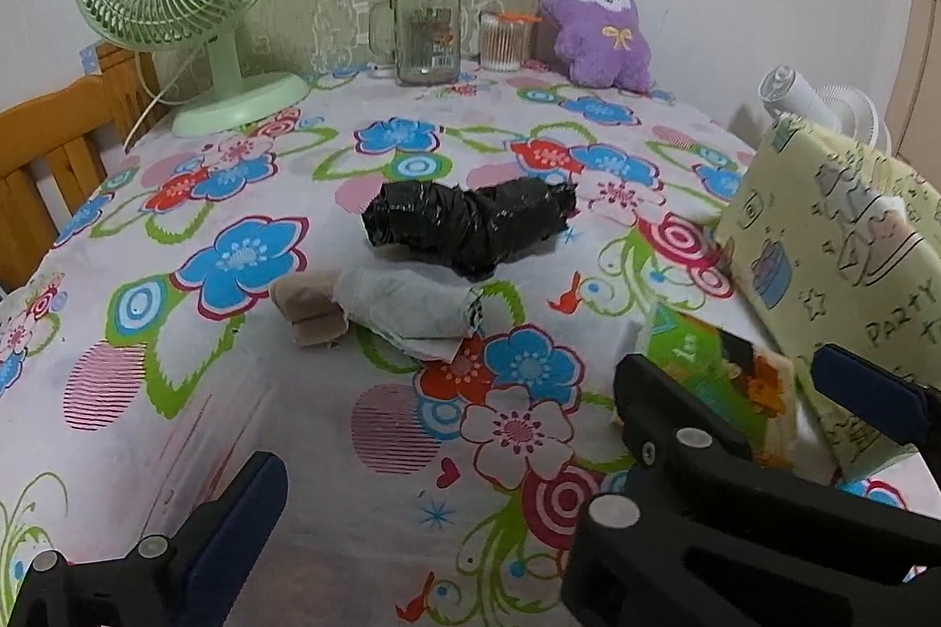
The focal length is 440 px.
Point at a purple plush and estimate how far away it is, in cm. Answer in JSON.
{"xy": [596, 28], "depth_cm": 41.8}
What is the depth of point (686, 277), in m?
0.215
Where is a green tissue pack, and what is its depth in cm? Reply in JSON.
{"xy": [724, 379], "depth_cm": 13.7}
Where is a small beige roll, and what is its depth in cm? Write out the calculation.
Position in the image: (309, 311)
Endpoints: (304, 272), (314, 345)
Apparent span = √((314 - 304)² + (345 - 272)²) = 74 px
True span ≈ 3.2 cm
Distance from the camera = focal length × true span / apparent span = 440 × 3.2 / 74 = 19.0 cm
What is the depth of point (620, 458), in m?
0.146
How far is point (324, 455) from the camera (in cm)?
14.7
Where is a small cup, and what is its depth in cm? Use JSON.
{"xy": [504, 42], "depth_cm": 46.2}
